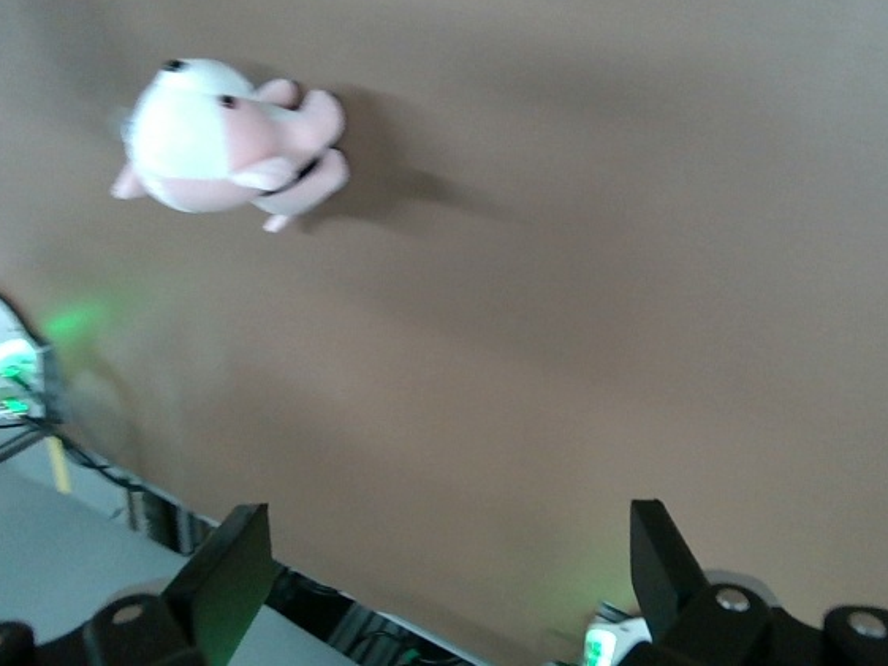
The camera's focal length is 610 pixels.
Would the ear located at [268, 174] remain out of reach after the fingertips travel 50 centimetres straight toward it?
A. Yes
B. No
B.
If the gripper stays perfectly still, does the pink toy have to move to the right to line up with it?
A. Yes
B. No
A.
